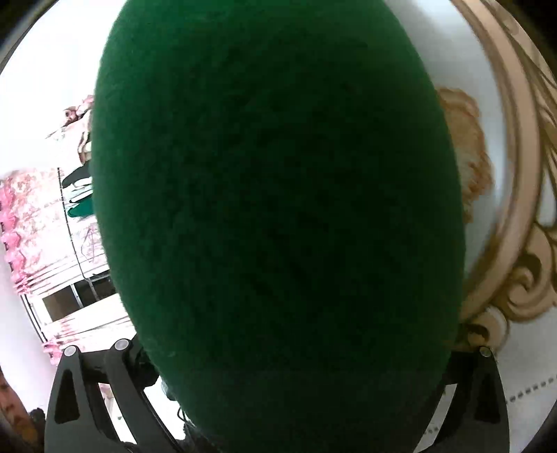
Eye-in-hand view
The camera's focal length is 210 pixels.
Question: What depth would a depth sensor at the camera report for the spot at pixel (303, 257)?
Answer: Approximately 0.039 m.

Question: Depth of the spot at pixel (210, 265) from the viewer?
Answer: Approximately 0.041 m.

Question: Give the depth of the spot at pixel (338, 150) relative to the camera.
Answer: 0.036 m, roughly.

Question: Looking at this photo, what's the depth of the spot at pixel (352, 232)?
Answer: It's roughly 0.038 m from the lens.

